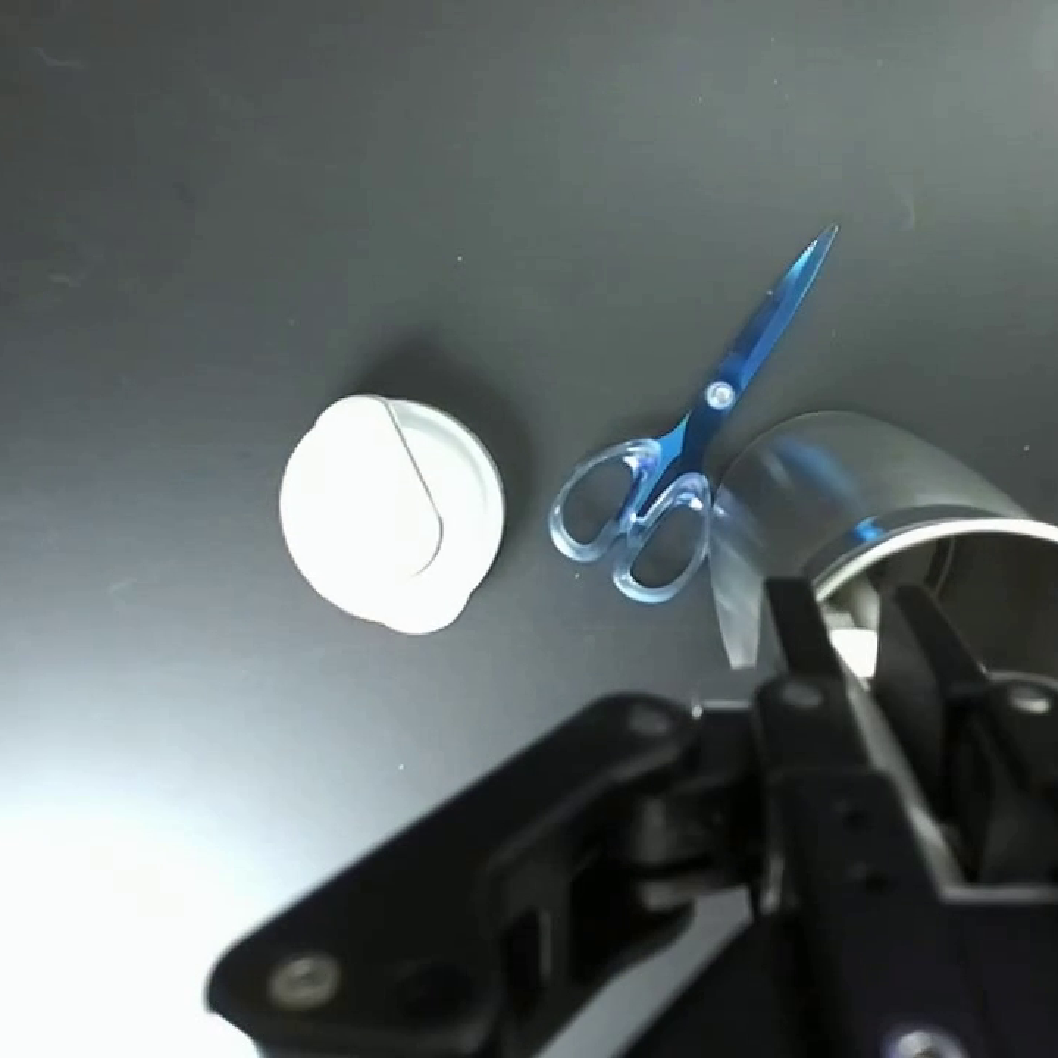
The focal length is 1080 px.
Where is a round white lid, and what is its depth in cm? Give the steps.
Position in the image: (394, 515)
Edges: (288, 459), (492, 561)
Size in pixels = sqrt((492 - 288)^2 + (561 - 459)^2) = 228 px
Physical size ≈ 8.8 cm
Depth = focal length * physical size / size in pixels = 1080 * 8.8 / 228 = 41.7 cm
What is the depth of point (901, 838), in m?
0.09
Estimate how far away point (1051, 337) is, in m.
0.41
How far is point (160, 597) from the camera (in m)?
0.45
